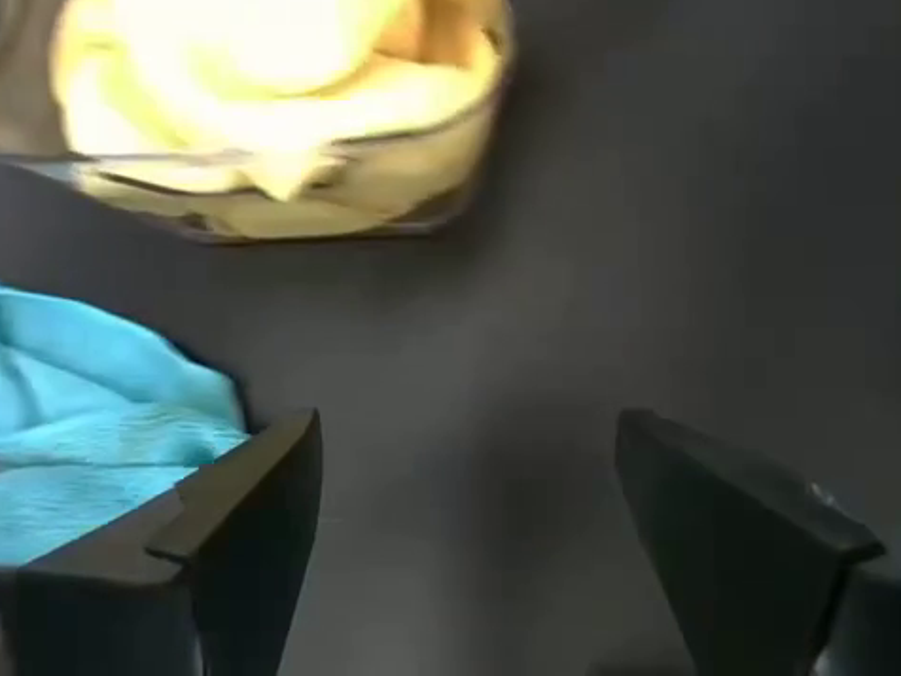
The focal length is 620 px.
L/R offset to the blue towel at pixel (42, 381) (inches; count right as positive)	-6
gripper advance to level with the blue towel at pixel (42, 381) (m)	0.13
